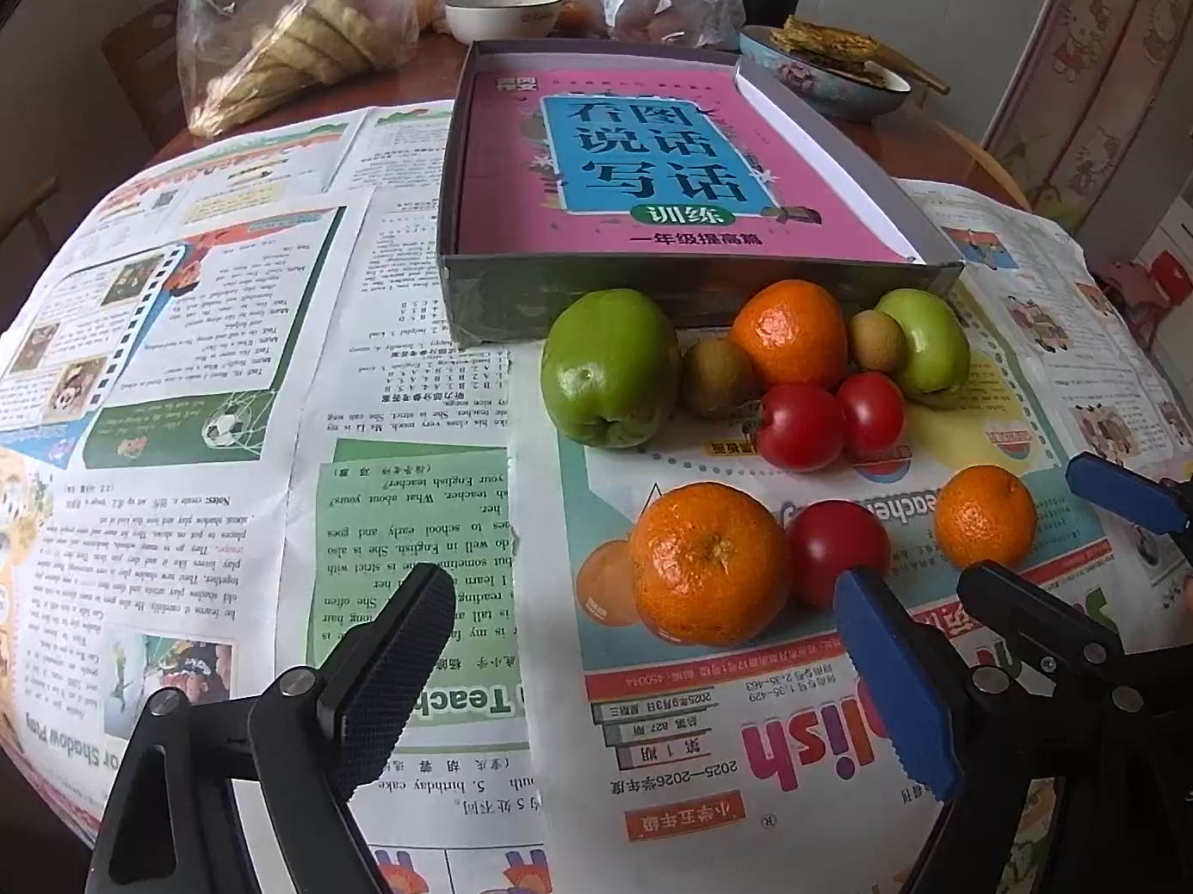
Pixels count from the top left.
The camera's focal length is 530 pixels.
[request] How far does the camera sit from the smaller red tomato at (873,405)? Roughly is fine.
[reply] 17 centimetres
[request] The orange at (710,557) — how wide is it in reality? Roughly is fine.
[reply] 4 centimetres
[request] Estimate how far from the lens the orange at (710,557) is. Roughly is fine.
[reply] 12 centimetres
